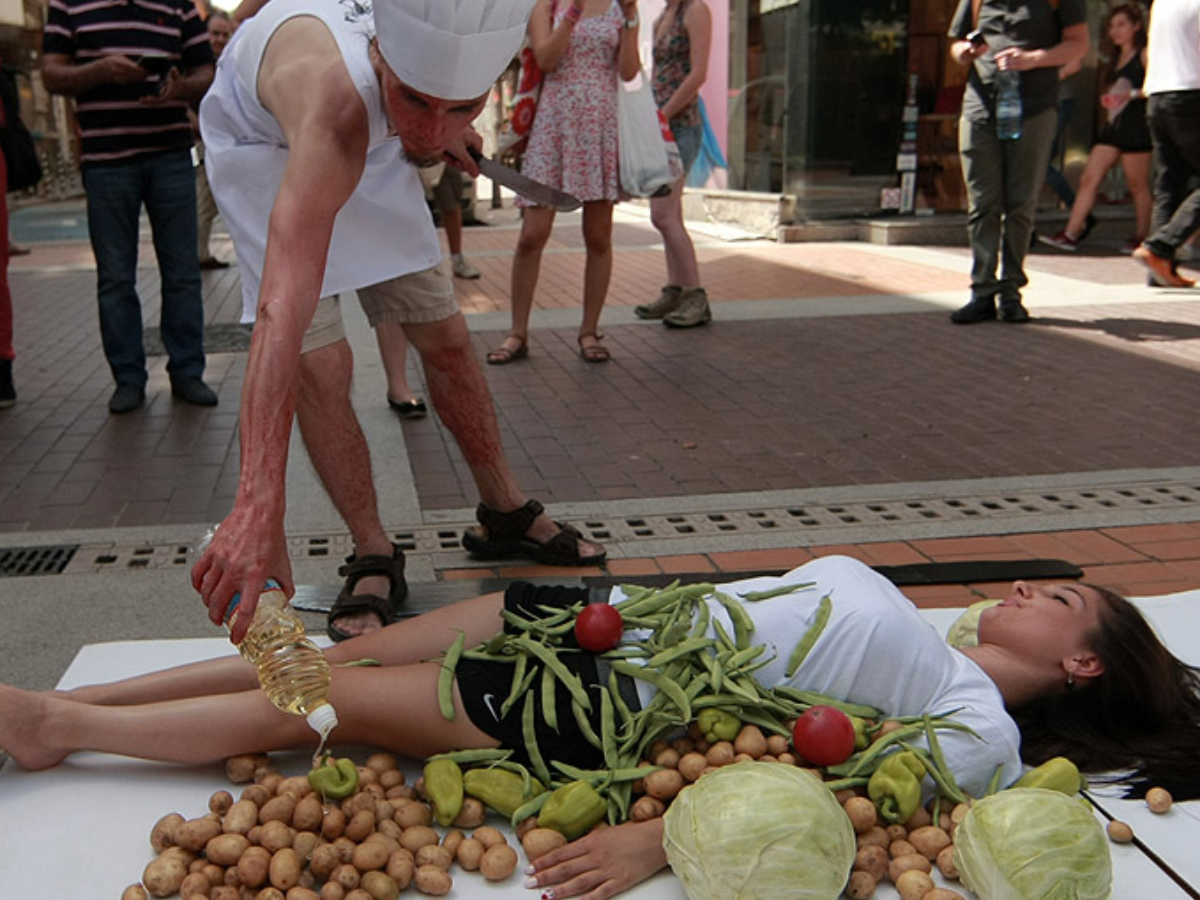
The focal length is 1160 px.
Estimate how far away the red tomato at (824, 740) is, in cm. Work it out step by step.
Edges: (791, 736), (856, 736)
Actual size ≈ 10.6 cm
Size in pixels = 856 − 791 = 65 px
Depth = focal length × actual size / size in pixels = 1160 × 10.6 / 65 = 189.2 cm
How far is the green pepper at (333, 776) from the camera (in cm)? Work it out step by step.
Edges: (308, 778), (360, 778)
Actual size ≈ 8.7 cm
Size in pixels = 360 − 308 = 52 px
Depth = focal length × actual size / size in pixels = 1160 × 8.7 / 52 = 194.1 cm
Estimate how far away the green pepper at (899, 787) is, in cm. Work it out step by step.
Edges: (896, 750), (896, 824)
Actual size ≈ 12.0 cm
Size in pixels = 824 − 750 = 74 px
Depth = focal length × actual size / size in pixels = 1160 × 12.0 / 74 = 188.1 cm
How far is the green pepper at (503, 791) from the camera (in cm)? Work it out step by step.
Edges: (470, 767), (527, 803)
Actual size ≈ 11.3 cm
Size in pixels = √((527 − 470)² + (803 − 767)²) = 67 px
Depth = focal length × actual size / size in pixels = 1160 × 11.3 / 67 = 195.6 cm
